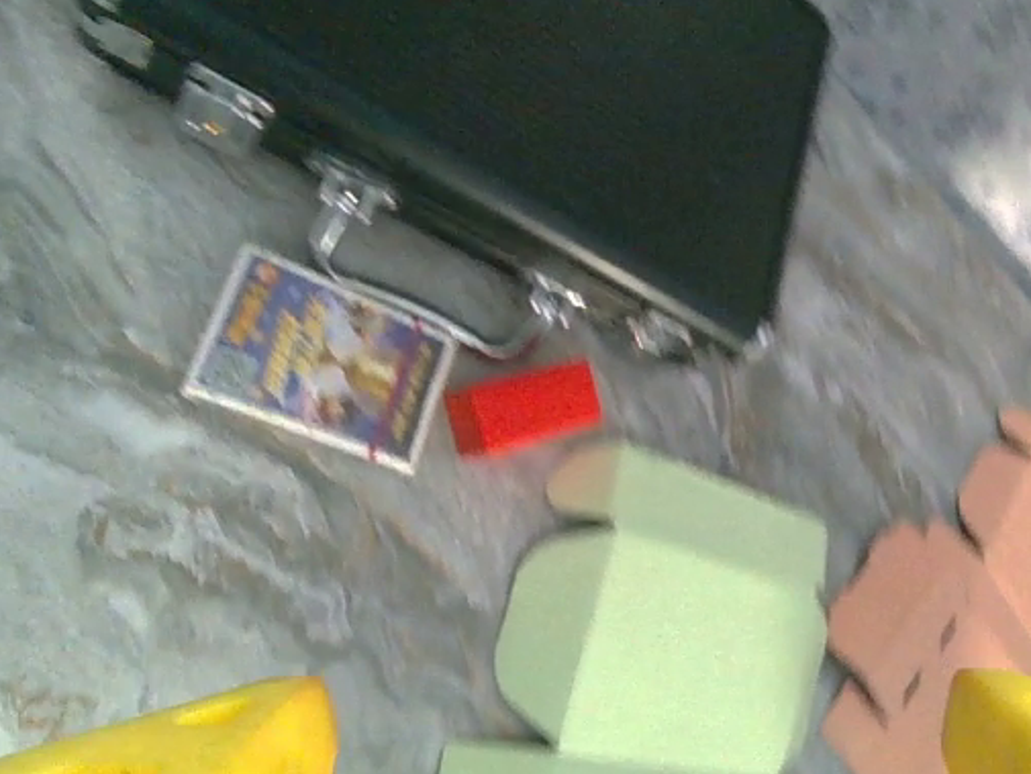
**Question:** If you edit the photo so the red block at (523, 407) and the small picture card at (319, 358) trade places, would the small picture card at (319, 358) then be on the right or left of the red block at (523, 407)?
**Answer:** right

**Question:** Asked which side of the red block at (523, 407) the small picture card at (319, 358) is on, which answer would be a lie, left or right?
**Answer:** right

